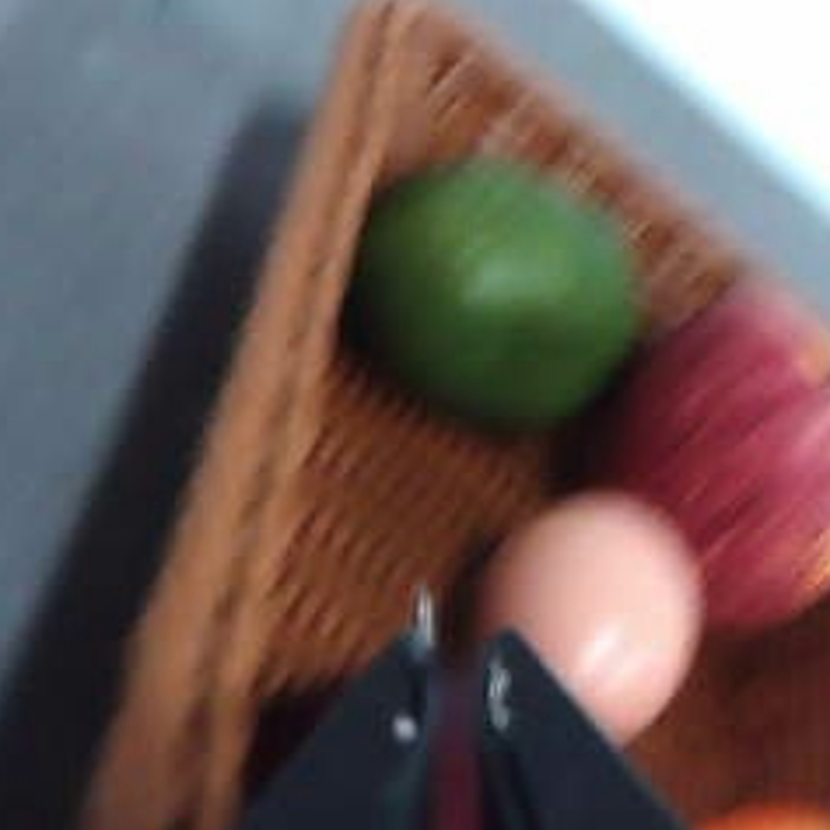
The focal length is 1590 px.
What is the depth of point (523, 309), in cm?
34.4
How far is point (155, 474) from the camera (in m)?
0.302
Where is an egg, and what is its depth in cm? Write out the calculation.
Position in the image: (590, 614)
Edges: (521, 530), (686, 671)
Size in pixels = sqrt((686 - 521)^2 + (671 - 530)^2) = 217 px
Real size ≈ 4.1 cm
Depth = focal length * real size / size in pixels = 1590 * 4.1 / 217 = 30.0 cm
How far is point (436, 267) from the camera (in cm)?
34.0
